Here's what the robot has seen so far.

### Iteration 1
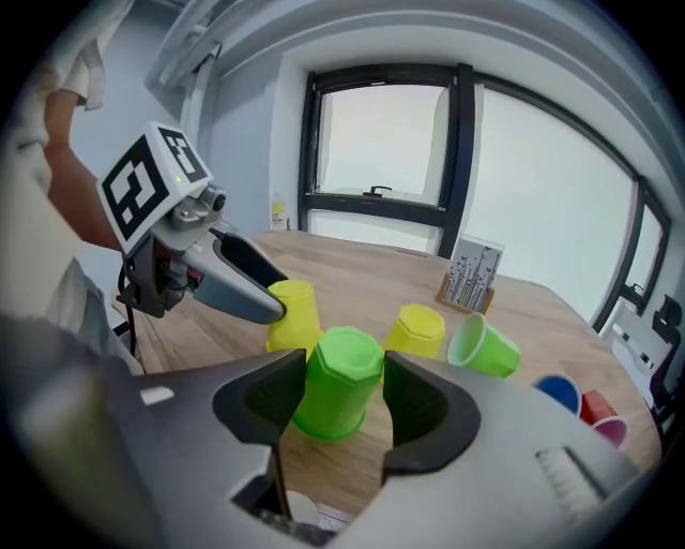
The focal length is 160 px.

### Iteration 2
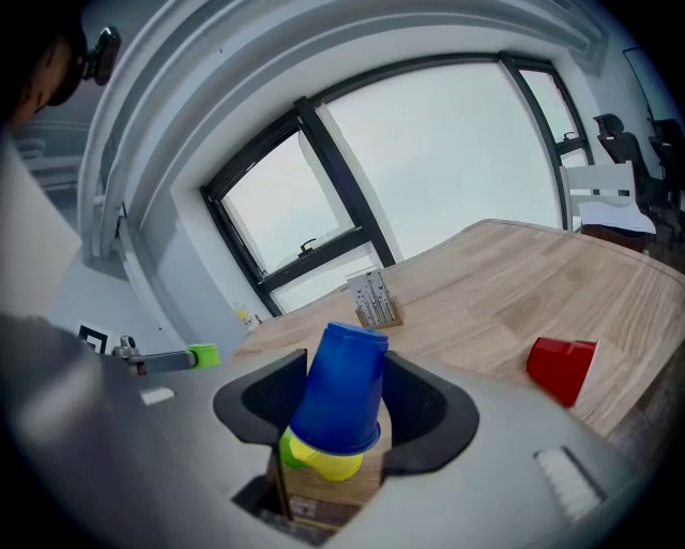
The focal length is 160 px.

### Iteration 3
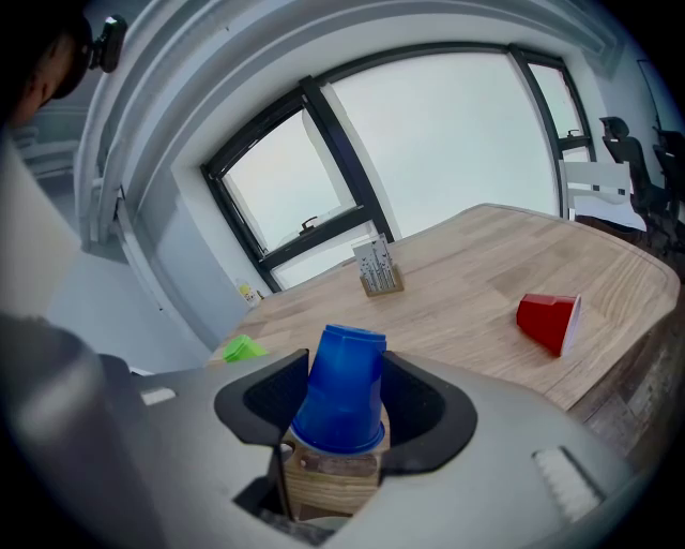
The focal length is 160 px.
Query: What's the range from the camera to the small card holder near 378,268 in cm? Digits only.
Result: 39.4
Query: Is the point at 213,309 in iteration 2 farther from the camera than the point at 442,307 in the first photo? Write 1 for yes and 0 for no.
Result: 1
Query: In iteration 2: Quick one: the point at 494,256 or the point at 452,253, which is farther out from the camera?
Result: point at 452,253
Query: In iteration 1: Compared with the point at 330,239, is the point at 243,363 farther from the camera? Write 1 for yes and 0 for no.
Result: 0
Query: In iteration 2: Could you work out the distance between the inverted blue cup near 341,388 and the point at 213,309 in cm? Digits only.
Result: 119.0
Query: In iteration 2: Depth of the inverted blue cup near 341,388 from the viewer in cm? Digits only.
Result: 8.5
